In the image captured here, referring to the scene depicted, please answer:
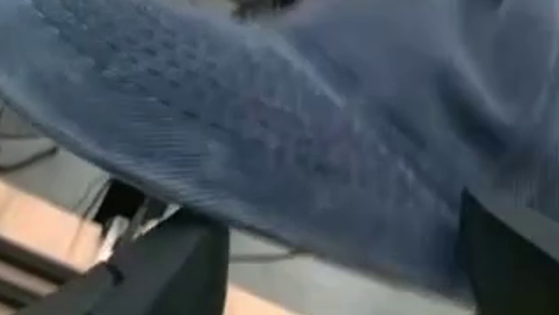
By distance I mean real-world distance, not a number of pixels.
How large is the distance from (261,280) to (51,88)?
7.541ft

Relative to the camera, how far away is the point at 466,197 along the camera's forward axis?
0.10m

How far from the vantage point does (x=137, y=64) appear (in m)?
0.10

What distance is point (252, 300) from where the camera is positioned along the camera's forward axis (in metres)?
0.87

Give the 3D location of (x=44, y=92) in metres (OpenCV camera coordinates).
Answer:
(-0.040, -0.011, 0.096)

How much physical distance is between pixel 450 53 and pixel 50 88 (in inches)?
3.36

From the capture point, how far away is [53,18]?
0.10 metres

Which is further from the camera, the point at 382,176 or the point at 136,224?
the point at 136,224

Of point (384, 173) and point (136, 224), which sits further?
point (136, 224)

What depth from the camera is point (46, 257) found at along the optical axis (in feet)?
2.39

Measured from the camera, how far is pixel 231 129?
4.10 inches

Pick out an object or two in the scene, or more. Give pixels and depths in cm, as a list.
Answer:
- blue knit hat (303, 102): 11.1 cm

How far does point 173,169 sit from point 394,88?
0.05 metres

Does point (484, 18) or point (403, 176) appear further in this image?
point (484, 18)

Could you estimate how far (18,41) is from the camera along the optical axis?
97 millimetres

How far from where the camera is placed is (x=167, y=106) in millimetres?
102

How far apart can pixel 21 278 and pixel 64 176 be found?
1.54 metres

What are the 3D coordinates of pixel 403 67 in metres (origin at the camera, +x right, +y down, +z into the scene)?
(0.028, -0.020, 0.126)
